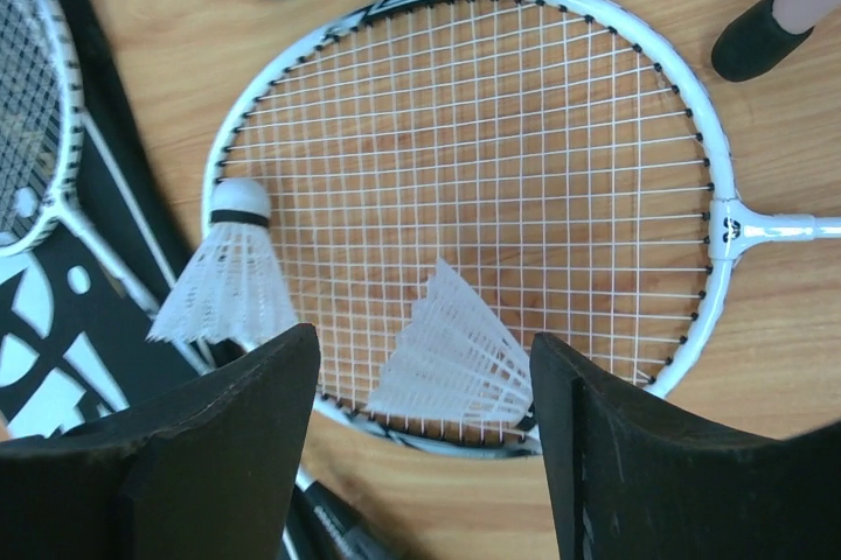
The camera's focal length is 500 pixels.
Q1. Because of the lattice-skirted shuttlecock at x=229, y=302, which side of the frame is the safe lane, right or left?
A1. right

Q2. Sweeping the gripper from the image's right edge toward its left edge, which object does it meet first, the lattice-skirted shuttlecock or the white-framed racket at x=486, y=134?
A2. the white-framed racket

